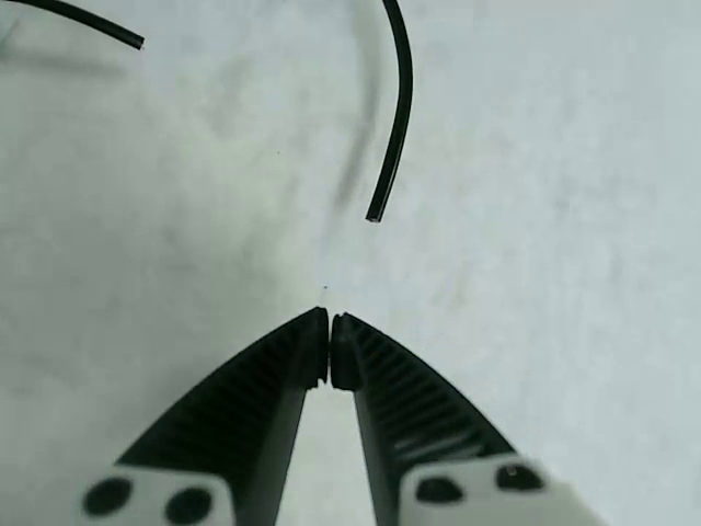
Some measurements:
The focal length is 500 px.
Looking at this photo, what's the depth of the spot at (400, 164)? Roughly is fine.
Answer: 180 millimeters
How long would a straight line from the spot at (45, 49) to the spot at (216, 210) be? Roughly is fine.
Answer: 77 millimeters
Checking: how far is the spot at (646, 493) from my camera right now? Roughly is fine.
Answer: 182 millimeters
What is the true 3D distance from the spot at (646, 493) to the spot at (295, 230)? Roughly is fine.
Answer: 160 millimeters
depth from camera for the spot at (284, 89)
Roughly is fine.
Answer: 176 millimeters
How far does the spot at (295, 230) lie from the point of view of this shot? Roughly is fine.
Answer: 170 millimeters
